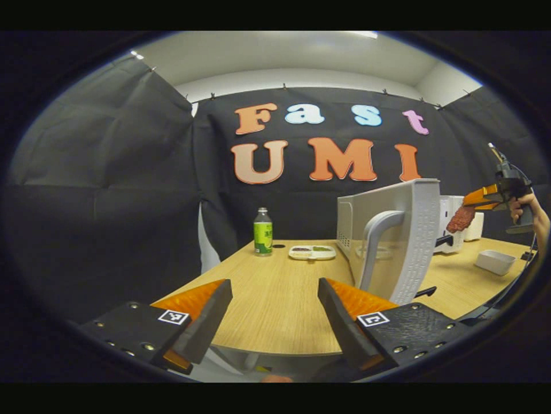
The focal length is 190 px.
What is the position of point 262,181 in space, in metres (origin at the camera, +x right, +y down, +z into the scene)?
(-0.075, -0.159, 1.010)

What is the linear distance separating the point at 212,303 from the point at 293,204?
895mm

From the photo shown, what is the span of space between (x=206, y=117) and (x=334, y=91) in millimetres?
903

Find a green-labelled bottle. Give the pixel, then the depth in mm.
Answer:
(263,232), 617 mm

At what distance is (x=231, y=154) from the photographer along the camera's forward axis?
1.050 meters

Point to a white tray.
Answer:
(495,261)

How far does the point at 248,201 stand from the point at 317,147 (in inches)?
20.53

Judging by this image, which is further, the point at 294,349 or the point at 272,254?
the point at 272,254

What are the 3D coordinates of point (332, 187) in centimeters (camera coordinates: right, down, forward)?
(30.1, -12.1, 93.7)

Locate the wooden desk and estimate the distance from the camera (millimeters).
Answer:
[276,292], 335 millimeters

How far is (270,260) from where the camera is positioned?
567mm

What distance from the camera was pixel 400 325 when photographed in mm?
54

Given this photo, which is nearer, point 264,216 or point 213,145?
point 264,216

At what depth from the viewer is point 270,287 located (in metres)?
0.365

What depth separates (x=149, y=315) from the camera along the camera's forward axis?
0.062 meters

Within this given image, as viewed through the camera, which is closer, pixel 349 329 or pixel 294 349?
pixel 349 329

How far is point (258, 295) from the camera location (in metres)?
0.323

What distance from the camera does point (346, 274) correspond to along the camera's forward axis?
411 mm

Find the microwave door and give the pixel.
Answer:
(403, 241)

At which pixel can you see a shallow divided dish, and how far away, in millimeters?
(311,252), 616 millimeters

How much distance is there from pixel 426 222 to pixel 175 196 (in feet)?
3.353

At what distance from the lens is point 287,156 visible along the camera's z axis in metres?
0.979
